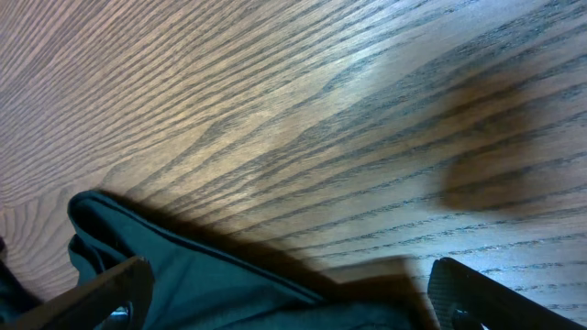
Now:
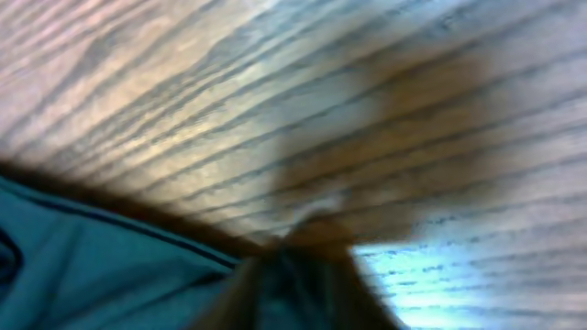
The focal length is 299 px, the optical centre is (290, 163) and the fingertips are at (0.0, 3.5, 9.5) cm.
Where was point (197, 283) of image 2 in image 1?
[285, 308]
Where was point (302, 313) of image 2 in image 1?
out of view
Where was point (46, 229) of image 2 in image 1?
[167, 254]
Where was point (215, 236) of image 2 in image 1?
[298, 270]
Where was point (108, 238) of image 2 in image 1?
[214, 265]
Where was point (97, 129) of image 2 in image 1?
[210, 184]
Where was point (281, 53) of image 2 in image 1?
[354, 140]
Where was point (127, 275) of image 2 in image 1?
[227, 295]
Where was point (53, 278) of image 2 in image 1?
[171, 292]
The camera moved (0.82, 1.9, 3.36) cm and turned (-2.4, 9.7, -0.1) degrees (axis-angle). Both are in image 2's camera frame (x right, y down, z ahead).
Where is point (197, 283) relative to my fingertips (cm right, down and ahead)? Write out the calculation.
Same point in image 1: (285, 308)
Lens distortion: small
Without the rotation = (285, 308) rotated by (2.4, -9.7, 0.1) degrees = (234, 295)
Shift in x = 234 - 197 = 37 px
Pixels from centre = 234 - 290 = -56 px
Depth = (focal length * move right - pixels from centre * move ahead) / shift = (299 * 0.82 - (-56) * 3.36) / 37 = (245.18 - (-188.16)) / 37 = 433.34 / 37 = 11.7 cm
Right of the camera = (x - centre x) * depth / focal length = (197 - 290) * 11.7 / 299 = -3.6 cm
Down from the camera = (y - centre y) * depth / focal length = (283 - 163) * 11.7 / 299 = 4.7 cm
Offset = (right, down, depth) - fingertips = (-3.6, 4.7, 11.7) - (0.0, 3.5, 9.5) = (-3.6, 1.2, 2.2) cm
Between the fingers? no
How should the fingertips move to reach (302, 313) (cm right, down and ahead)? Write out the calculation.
Same point in image 1: out of view, so can't triangulate
Depth ≈ 11.1 cm
Right of the camera = (x - centre x) * depth / focal length = (302 - 290) * 11.1 / 299 = 0.4 cm
Down from the camera = (y - centre y) * depth / focal length = (313 - 163) * 11.1 / 299 = 5.6 cm
Offset = (right, down, depth) - fingertips = (0.4, 5.6, 11.1) - (0.0, 3.5, 9.5) = (0.4, 2.1, 1.6) cm
Between the fingers? no
